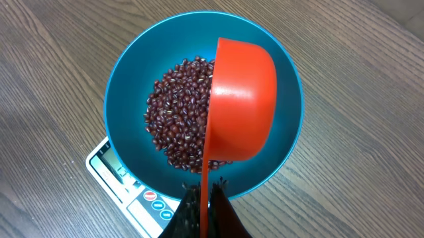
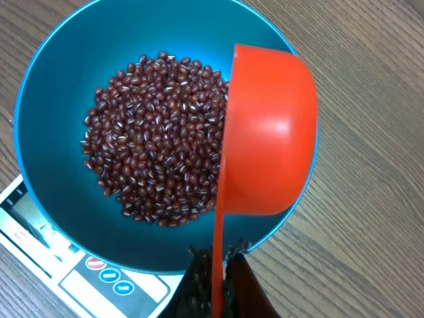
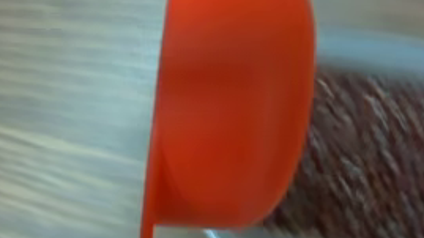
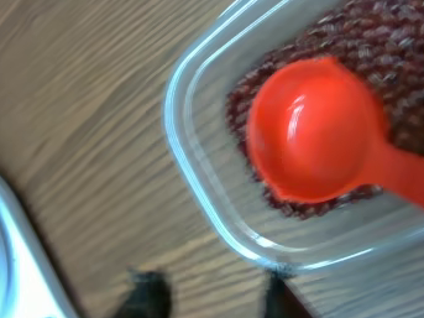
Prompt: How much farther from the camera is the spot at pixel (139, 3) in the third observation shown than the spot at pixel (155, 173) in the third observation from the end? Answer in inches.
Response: 3.8 inches

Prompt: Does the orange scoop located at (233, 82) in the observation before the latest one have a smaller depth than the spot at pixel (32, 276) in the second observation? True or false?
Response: true

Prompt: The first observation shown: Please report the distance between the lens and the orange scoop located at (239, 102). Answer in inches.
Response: around 4.1 inches

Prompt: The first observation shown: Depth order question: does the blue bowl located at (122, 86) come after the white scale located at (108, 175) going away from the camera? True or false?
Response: false

